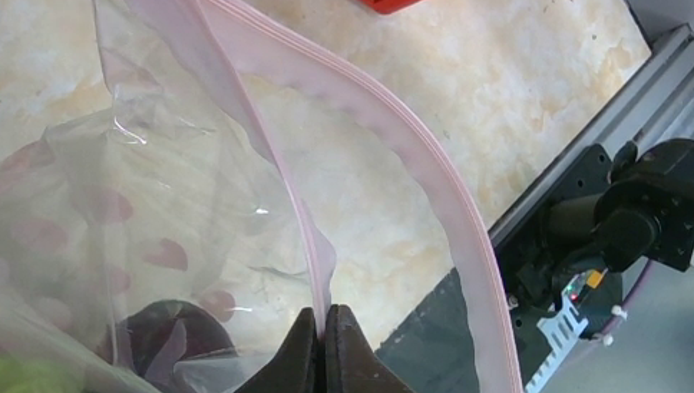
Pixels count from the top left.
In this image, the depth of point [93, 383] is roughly 30.0 cm.
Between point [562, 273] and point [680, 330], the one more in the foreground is point [562, 273].
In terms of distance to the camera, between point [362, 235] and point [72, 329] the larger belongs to point [362, 235].
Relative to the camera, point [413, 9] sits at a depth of 51.0 cm.
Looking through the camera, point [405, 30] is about 50.4 cm away.
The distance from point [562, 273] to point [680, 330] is 19.5 cm.
